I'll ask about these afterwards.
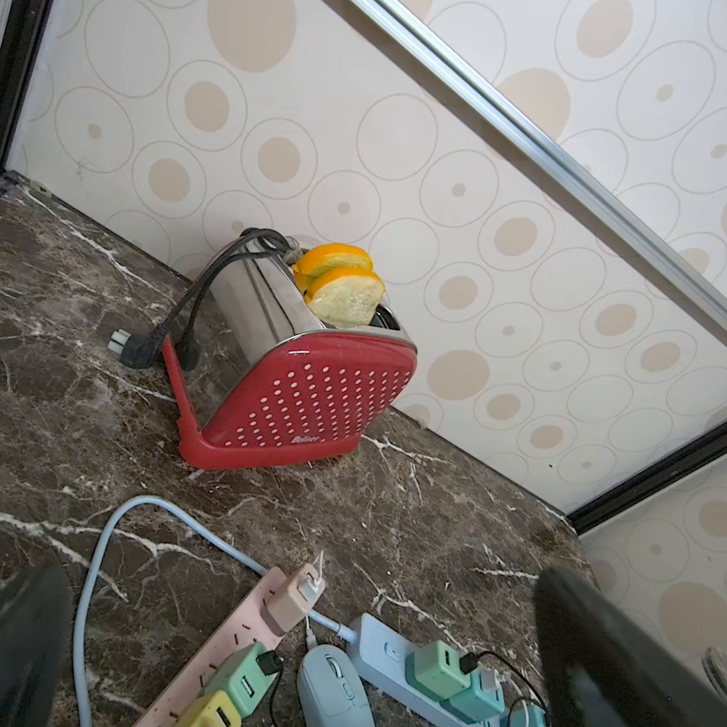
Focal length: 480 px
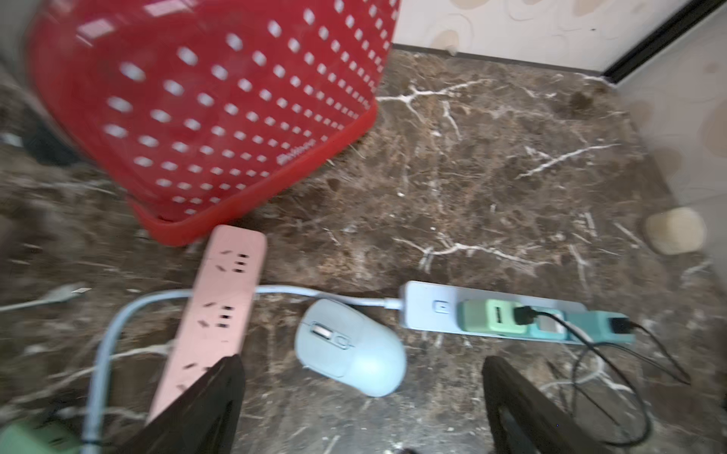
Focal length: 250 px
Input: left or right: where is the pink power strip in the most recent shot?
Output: Left
